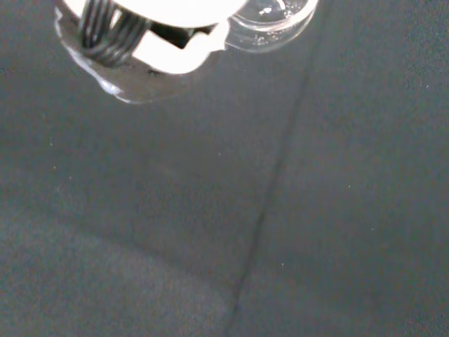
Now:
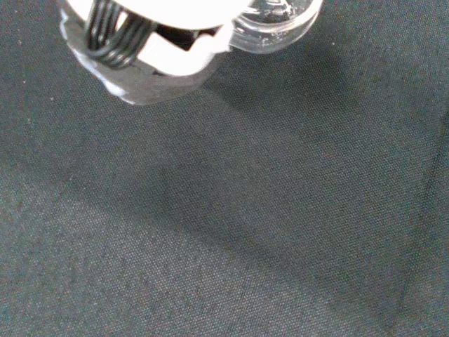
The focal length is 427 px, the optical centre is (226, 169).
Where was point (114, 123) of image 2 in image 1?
[107, 193]
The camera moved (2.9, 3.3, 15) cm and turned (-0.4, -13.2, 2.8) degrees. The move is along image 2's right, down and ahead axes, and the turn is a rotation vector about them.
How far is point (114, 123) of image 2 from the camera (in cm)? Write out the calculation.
Same point in image 1: (107, 193)
Lens distortion: small
Without the rotation = (107, 193) rotated by (0.4, 13.2, -2.8) degrees = (209, 192)
Shift in x = 209 - 114 = 95 px
Pixels from centre = 209 - 226 = -17 px
Depth = (focal length * move right - pixels from centre * move ahead) / shift = (427 * 2.9 - (-17) * 15) / 95 = (1238.3 - (-255)) / 95 = 1493.3 / 95 = 15.7 cm
